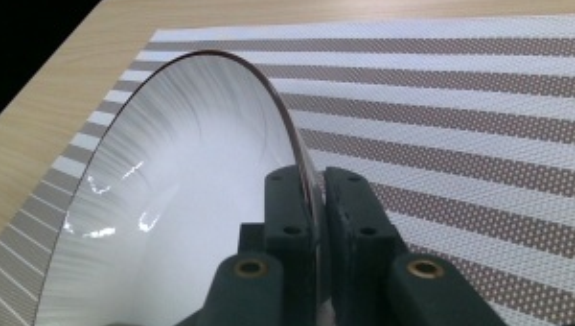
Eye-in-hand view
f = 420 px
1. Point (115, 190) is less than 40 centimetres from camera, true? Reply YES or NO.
YES
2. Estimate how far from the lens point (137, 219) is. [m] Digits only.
0.197
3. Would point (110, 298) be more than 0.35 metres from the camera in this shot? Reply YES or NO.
NO
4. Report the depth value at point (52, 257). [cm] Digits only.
19.7
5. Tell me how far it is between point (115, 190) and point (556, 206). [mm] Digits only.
186
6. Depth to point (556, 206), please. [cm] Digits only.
14.8
